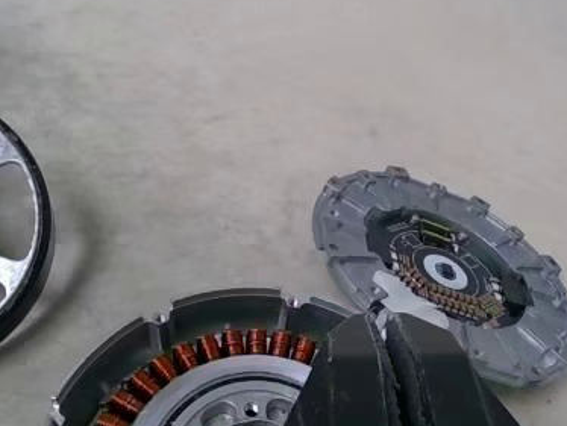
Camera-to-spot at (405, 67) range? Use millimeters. 287 mm
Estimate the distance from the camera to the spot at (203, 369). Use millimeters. 138 mm
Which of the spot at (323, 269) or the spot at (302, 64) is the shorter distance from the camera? the spot at (323, 269)
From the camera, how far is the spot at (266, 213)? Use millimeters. 210 mm
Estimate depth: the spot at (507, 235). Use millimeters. 202 mm
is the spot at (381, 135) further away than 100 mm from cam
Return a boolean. true
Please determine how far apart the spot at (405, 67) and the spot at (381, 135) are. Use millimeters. 57 mm
